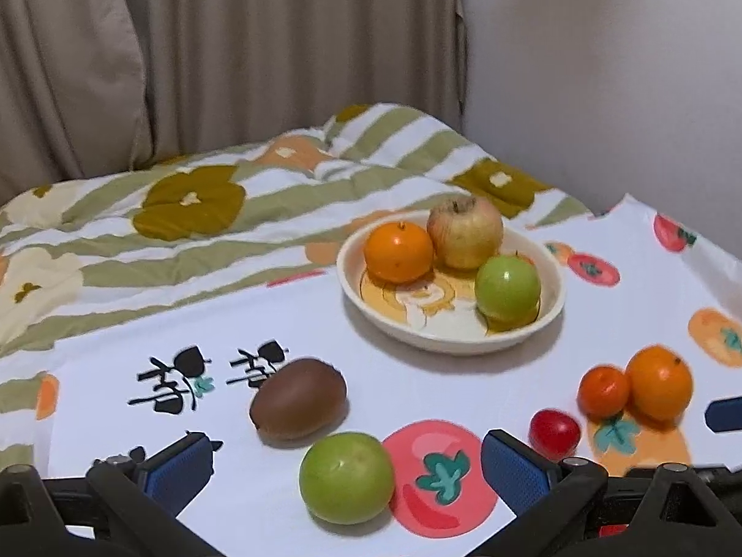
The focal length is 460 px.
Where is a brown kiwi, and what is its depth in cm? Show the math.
Position in the image: (303, 396)
Endpoints: (252, 422), (342, 377)
Size in pixels = sqrt((342 - 252)^2 + (422 - 377)^2) = 101 px
True size ≈ 6.4 cm
Distance from the camera = focal length * true size / size in pixels = 460 * 6.4 / 101 = 29.1 cm
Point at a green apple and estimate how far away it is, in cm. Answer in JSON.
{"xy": [507, 282], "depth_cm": 33.5}
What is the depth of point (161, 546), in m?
0.066
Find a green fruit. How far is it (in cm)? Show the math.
Position in the image: (348, 470)
Endpoints: (299, 483), (394, 473)
Size in pixels = sqrt((394 - 299)^2 + (483 - 473)^2) = 96 px
True size ≈ 5.0 cm
Distance from the camera = focal length * true size / size in pixels = 460 * 5.0 / 96 = 24.0 cm
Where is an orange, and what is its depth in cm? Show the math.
Position in the image: (399, 252)
Endpoints: (363, 252), (433, 252)
Size in pixels = 433 - 363 = 70 px
True size ≈ 6.1 cm
Distance from the camera = focal length * true size / size in pixels = 460 * 6.1 / 70 = 40.1 cm
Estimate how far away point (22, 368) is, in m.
0.611
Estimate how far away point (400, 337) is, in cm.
33.2
